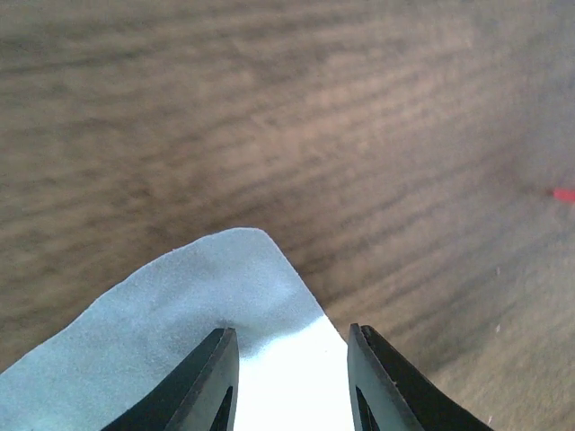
(1) What's the 3D distance the surface at 154,16 to the cloth at 180,304? Measure in cm. Just the number.
Solution: 6.7
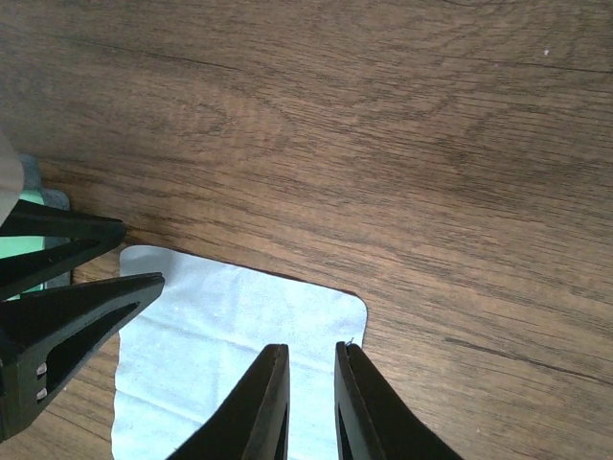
(2) What's the 3D distance the case at 28,247 to the surface at 154,298? Measure in cm. Just the number.
Solution: 7.5
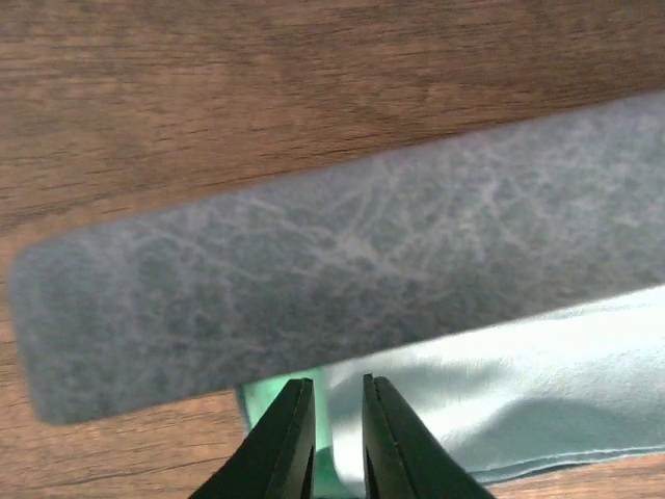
(3) What's the 3D distance the light blue cloth at 520,385 to the surface at 216,149? Measure in cm. Just the number.
Solution: 10.7
